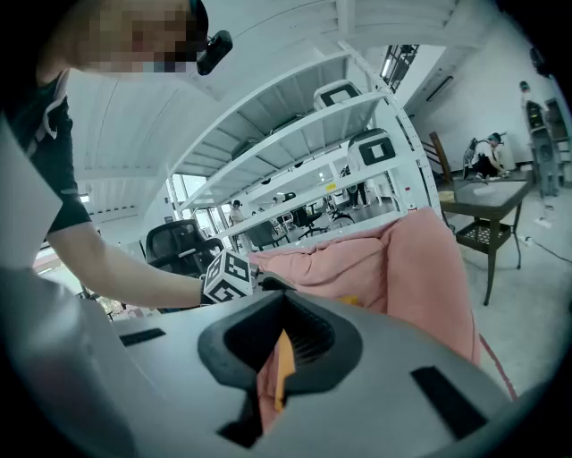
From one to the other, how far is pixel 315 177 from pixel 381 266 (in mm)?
6669

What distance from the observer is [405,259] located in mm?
204

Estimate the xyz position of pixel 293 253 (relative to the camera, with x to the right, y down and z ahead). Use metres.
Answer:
(0.021, 0.088, 0.428)

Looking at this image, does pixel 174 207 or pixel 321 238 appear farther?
pixel 174 207

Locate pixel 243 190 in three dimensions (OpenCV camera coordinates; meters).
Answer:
(-0.515, -0.418, 1.527)

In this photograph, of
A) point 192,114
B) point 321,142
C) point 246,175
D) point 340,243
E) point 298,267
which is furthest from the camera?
point 192,114

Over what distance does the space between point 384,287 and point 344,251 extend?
12.4cm

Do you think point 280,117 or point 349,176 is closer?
point 349,176

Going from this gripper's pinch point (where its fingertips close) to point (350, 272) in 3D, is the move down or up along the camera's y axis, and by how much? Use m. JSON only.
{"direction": "down", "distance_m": 0.053}

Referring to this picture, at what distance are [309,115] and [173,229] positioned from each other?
94.1cm

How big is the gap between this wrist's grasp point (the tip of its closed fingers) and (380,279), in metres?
0.266

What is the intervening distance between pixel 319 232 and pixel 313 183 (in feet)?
13.649

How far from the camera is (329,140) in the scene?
106.6cm

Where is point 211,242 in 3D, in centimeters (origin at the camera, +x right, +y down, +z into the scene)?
(-44.6, 9.8, 73.1)

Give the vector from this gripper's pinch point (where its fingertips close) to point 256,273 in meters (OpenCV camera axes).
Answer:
(-0.055, 0.041, 0.153)

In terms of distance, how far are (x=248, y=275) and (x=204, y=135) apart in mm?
1229

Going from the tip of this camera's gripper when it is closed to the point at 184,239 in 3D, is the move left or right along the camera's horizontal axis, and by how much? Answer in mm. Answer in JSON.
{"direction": "left", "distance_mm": 495}

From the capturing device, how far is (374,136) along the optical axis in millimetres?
673

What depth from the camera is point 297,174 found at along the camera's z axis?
6066 millimetres

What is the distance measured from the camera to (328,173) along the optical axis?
607.5cm

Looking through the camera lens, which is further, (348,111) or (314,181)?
(314,181)

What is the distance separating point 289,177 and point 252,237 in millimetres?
5176

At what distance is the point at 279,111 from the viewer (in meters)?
0.982

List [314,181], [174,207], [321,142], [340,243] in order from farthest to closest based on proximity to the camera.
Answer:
[314,181] → [174,207] → [321,142] → [340,243]

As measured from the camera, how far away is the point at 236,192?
156.2cm

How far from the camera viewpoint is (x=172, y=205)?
3.960m

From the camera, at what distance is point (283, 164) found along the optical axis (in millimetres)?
1273
